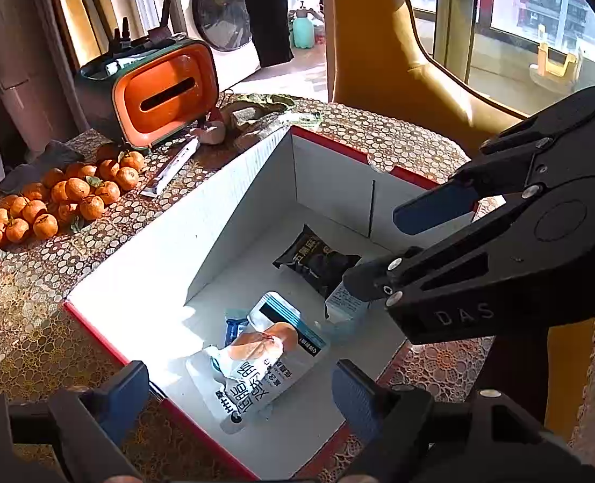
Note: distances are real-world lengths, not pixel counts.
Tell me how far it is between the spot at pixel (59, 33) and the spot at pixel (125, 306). Around 135.0 centimeters.
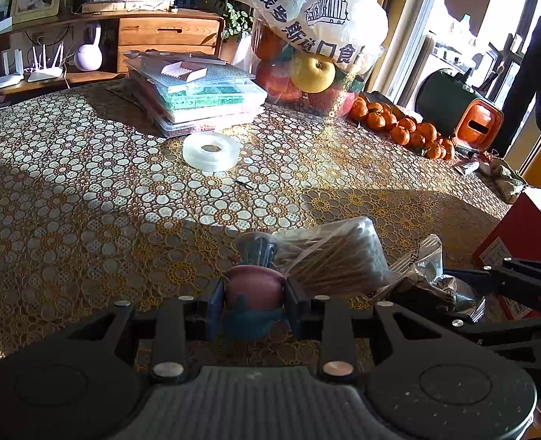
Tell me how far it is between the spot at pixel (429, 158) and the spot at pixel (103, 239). Around 52.4 centimeters.
